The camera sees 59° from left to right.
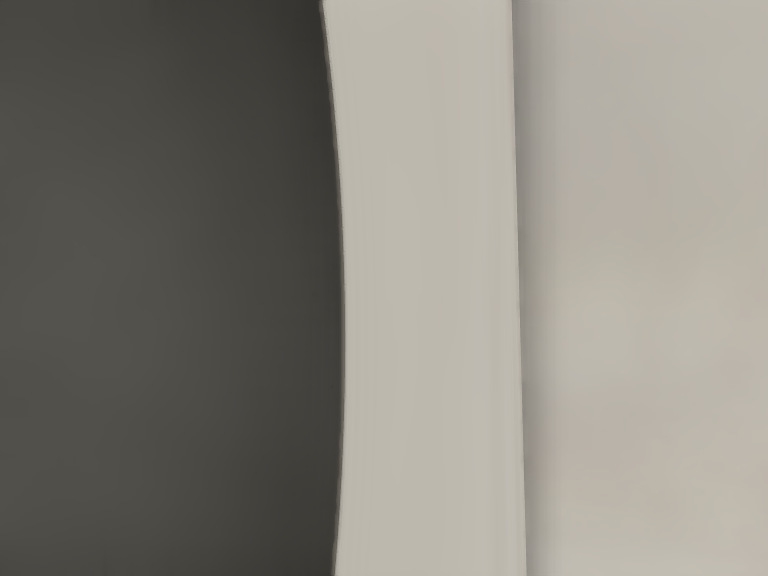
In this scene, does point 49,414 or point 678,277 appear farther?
point 678,277

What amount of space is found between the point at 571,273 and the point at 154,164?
16.76 inches

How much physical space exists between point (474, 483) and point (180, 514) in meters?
0.166

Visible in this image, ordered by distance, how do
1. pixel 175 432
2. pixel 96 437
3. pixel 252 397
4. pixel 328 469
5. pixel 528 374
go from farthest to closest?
pixel 528 374
pixel 328 469
pixel 252 397
pixel 175 432
pixel 96 437

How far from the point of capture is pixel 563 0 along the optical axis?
1.513 ft

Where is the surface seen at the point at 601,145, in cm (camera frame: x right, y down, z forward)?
(16.3, -10.7, 50.4)

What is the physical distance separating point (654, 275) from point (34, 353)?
498 millimetres

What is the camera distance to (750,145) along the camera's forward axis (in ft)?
1.594

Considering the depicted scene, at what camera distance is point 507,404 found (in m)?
0.177

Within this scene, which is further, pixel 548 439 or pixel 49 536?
pixel 548 439

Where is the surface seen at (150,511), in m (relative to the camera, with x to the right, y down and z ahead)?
(-0.066, 0.063, 0.191)

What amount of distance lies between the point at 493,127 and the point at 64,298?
0.345ft

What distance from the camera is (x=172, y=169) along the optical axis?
0.678ft

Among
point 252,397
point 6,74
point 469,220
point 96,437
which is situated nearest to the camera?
point 469,220

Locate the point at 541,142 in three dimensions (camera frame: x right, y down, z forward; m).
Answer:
(0.119, -0.110, 0.511)

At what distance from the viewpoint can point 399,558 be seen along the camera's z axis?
27 mm

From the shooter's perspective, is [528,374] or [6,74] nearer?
[6,74]

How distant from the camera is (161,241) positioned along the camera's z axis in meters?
0.199

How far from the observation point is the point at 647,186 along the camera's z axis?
1.683 feet

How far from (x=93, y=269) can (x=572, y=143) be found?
415mm

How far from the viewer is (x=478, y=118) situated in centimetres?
8.3

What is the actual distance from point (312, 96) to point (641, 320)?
36.0 cm

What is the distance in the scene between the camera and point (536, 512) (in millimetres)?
695
